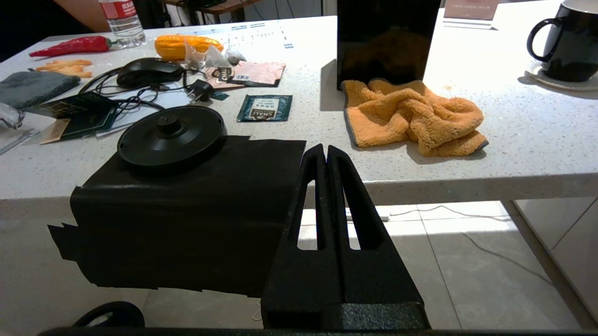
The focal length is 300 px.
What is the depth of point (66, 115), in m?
0.441
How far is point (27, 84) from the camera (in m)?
0.551
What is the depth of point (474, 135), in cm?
35.2
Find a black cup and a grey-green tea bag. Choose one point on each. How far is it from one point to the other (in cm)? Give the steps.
Black cup: pixel (570, 59), depth ~ 43.3 cm
Grey-green tea bag: pixel (266, 108), depth ~ 44.9 cm
Gap across the image ~ 44.2 cm
Depth gap = 44.9 - 43.3 = 1.6 cm
Total distance = sqrt(gap across the image**2 + depth gap**2) = sqrt(44.2**2 + 1.6**2) = 44.2 cm
